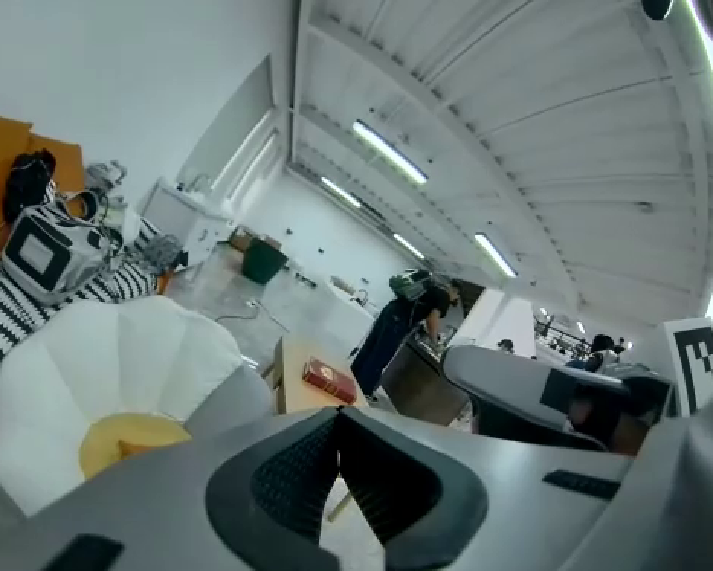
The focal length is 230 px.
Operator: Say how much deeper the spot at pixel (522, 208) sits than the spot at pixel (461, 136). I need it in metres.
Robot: 0.39 metres
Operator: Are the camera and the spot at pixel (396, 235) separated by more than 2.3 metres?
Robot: Yes
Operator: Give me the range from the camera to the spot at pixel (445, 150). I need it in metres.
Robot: 2.60 metres
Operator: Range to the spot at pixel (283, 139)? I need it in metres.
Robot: 4.21 metres
